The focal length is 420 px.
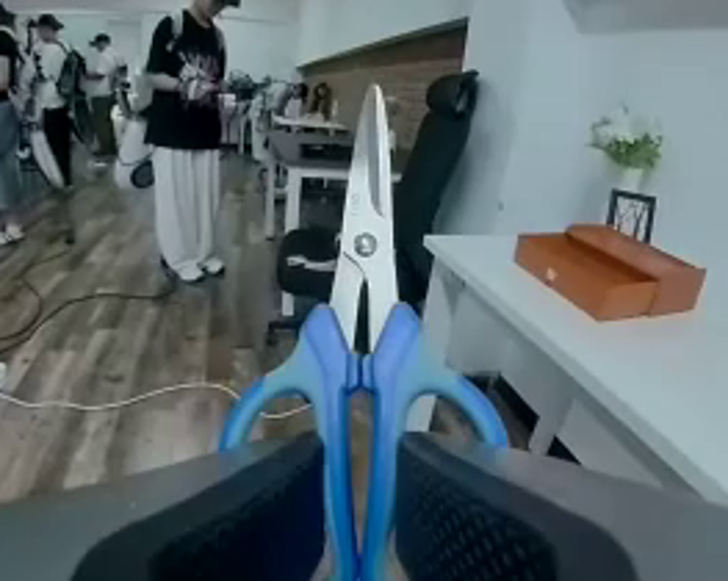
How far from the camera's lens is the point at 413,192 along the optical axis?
4.966ft

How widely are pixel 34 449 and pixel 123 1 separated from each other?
17.958 feet

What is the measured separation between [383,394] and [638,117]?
0.992 meters

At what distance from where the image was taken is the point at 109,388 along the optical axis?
4.746 feet

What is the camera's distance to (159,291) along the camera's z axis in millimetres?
2168

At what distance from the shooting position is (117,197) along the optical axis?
3.735 meters

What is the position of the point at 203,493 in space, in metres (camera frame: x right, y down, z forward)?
(-0.031, 0.040, 0.076)

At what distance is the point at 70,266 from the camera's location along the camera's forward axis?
2.290 m

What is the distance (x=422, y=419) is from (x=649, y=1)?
4.146 feet

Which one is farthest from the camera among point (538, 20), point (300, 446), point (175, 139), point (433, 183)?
point (175, 139)

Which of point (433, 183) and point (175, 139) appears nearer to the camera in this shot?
point (433, 183)

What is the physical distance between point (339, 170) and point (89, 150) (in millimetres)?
3982

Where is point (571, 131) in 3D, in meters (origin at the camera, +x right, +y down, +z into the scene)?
(0.664, -0.491, 1.179)

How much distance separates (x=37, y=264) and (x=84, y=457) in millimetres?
1770

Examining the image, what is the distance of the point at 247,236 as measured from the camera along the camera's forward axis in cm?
311.6

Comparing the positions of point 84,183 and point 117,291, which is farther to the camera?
point 84,183

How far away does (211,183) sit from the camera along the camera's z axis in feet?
7.322

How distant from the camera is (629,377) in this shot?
46.3 cm

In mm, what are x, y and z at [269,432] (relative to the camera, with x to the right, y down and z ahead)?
(-319, 493, 1399)

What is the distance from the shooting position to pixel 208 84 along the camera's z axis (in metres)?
1.850

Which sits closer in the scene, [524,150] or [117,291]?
[524,150]

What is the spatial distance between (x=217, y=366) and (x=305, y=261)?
0.622m

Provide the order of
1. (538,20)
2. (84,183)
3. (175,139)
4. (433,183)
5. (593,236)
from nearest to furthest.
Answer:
(593,236), (538,20), (433,183), (175,139), (84,183)
